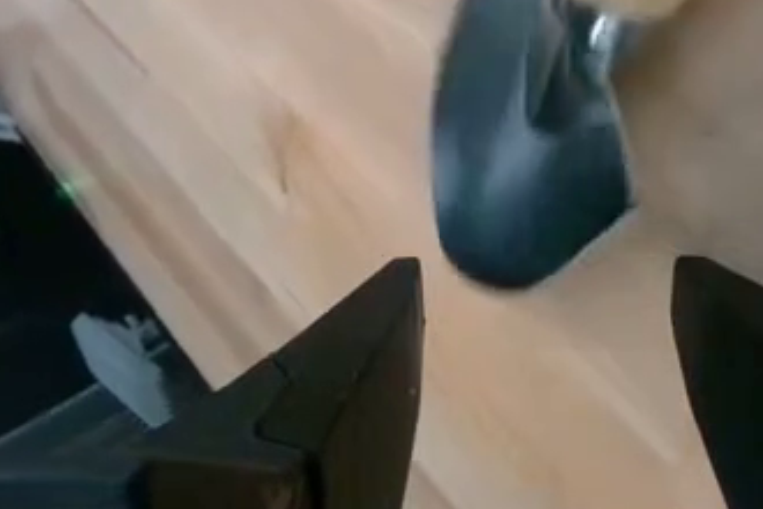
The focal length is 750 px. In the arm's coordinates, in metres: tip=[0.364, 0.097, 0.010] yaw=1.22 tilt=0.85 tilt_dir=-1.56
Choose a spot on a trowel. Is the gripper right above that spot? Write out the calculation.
Trowel: at (558, 10)
Spot straight below the gripper: (638, 241)
Offset right in the image ~ -0.011 m
Offset up in the image ~ 0.039 m
Image right, in the arm's axes = (cos(yaw), sin(yaw)) = (cos(1.22), sin(1.22)) = (0.344, 0.939)
Image up, in the arm's axes = (-sin(yaw), cos(yaw)) = (-0.939, 0.344)
Move = offset right * image right + offset up * image up = -0.011 * (0.344, 0.939) + 0.039 * (-0.939, 0.344) = (-0.040, 0.003) m
New position = tip + move = (0.364, 0.097) + (-0.040, 0.003) = (0.324, 0.100) m
Distance to move = sqrt((-0.040)**2 + 0.003**2) = 0.040 m
Lined up (within 0.02 m)? 0.040 >= 0.02, so no
